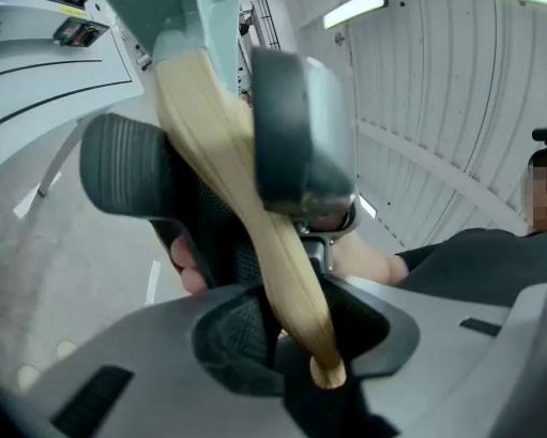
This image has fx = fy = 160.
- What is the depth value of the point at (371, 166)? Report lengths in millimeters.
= 2569
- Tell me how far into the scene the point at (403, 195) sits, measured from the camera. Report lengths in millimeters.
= 2141
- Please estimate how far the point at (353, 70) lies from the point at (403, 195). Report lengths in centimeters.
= 221.1
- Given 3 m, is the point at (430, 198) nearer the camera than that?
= yes
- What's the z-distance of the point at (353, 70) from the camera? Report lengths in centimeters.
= 165.1
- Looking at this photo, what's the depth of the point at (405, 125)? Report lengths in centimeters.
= 143.1
